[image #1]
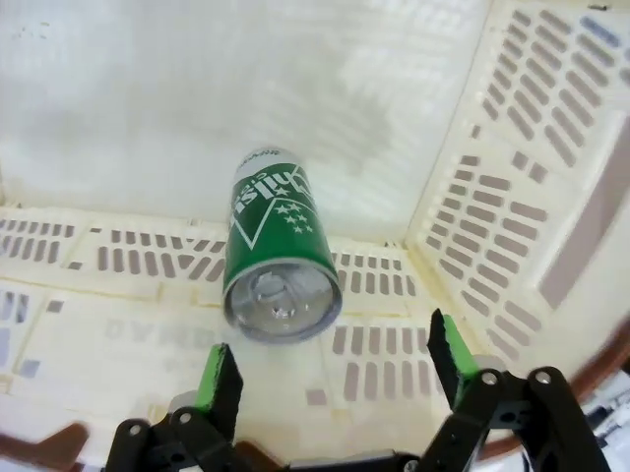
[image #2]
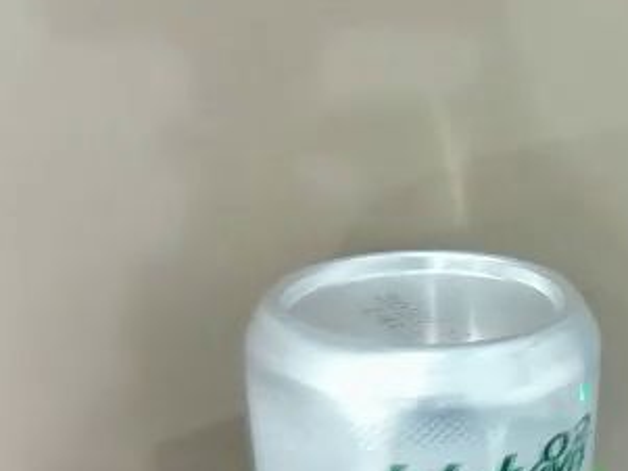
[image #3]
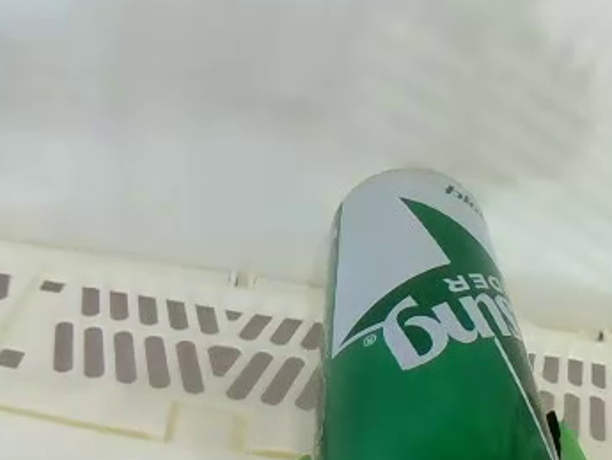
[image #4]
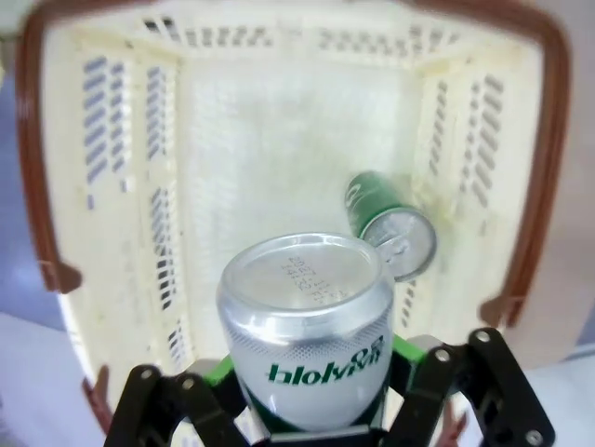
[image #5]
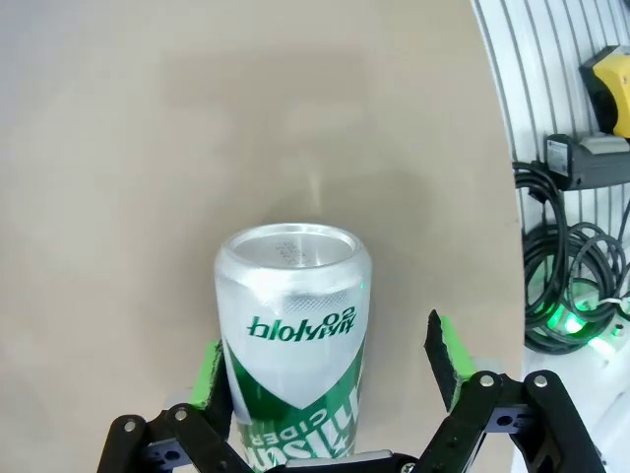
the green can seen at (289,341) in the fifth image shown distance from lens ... 9.6 cm
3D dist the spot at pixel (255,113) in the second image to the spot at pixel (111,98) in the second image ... 2.4 cm
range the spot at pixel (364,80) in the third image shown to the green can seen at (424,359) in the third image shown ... 12.3 cm
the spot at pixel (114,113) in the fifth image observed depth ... 11.4 cm
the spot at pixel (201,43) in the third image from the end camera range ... 22.1 cm
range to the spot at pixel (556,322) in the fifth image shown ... 30.7 cm
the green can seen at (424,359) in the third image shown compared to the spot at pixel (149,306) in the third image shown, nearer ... The green can seen at (424,359) in the third image shown
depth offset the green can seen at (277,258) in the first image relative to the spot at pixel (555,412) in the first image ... 7.1 cm
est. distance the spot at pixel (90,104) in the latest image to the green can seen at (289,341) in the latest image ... 11.4 cm
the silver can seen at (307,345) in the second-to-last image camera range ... 8.4 cm
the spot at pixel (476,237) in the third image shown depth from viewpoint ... 18.5 cm
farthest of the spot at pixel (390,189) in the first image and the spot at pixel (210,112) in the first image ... The spot at pixel (390,189) in the first image
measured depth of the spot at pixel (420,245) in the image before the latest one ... 20.7 cm
